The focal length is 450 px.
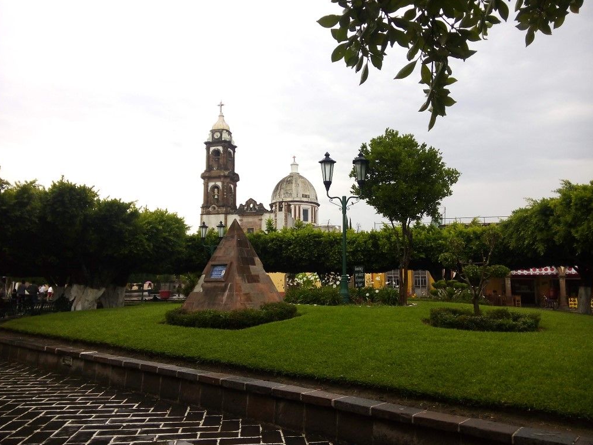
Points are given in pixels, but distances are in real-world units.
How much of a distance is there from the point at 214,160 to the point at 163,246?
99.1 feet

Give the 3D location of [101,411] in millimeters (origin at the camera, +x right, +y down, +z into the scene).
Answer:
(-2952, 2855, 6856)

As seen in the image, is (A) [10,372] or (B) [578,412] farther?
(A) [10,372]

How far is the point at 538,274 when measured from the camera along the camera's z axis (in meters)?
35.1

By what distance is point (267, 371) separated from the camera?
7.29m

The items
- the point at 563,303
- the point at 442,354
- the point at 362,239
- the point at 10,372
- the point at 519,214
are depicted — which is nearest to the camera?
the point at 442,354

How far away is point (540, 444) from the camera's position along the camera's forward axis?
167 inches

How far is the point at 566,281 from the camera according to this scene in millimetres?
34960

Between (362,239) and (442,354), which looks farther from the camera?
(362,239)

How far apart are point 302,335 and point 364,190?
890cm

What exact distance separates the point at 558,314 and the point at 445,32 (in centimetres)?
1275

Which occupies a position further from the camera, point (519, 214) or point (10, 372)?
point (519, 214)

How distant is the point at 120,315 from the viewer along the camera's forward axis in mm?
14565

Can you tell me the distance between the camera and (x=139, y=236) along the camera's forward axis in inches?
802

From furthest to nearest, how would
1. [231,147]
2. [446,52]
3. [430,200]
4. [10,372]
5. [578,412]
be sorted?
1. [231,147]
2. [430,200]
3. [10,372]
4. [578,412]
5. [446,52]

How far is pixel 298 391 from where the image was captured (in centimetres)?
613

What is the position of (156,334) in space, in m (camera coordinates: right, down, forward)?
(-3.26, 2.59, 10.52)

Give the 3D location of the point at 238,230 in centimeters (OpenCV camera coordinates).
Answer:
(-180, 24, 1406)

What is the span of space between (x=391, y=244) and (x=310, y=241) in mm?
5205

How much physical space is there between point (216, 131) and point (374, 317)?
44.8 meters

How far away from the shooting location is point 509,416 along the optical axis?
5.13m

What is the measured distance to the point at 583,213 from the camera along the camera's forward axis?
17.5 m

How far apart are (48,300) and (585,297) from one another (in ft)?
79.6
